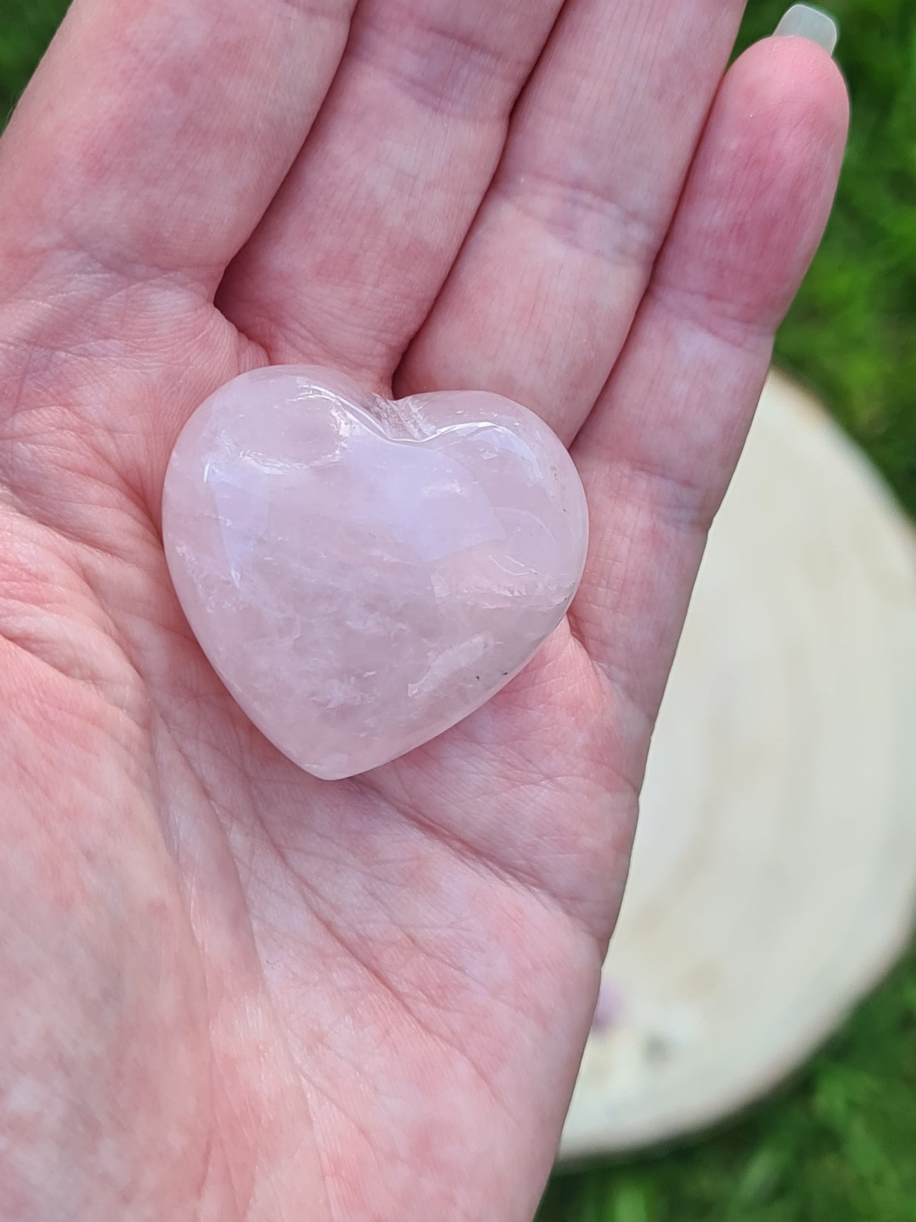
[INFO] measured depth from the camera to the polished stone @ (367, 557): 15.9 centimeters
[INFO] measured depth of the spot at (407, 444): 16.3 centimeters
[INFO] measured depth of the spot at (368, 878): 16.5 centimeters
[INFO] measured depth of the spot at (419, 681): 16.3 centimeters
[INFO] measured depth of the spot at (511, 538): 16.2 centimeters
